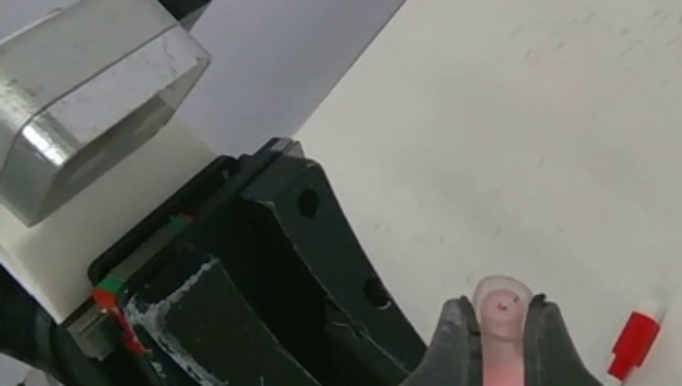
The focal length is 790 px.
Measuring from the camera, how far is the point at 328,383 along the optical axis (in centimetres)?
22.2

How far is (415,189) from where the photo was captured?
1.773ft

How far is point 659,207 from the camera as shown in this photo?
0.401 metres

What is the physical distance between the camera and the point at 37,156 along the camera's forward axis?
16.2cm

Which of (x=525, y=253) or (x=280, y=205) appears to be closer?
(x=280, y=205)

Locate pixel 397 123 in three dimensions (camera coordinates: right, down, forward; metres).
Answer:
(0.044, -0.051, 0.593)

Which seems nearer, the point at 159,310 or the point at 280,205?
the point at 159,310

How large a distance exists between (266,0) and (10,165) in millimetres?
569

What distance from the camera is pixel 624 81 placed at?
0.467 m

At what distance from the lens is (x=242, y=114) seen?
2.453 feet

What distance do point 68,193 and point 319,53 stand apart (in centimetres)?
58.8

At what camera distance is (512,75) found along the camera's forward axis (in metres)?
0.536

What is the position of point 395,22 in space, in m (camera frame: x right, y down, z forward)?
(0.048, -0.141, 0.667)

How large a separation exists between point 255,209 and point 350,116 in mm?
435

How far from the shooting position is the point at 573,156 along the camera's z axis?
463mm

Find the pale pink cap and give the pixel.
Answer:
(498, 304)

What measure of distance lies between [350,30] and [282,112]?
9.9 centimetres
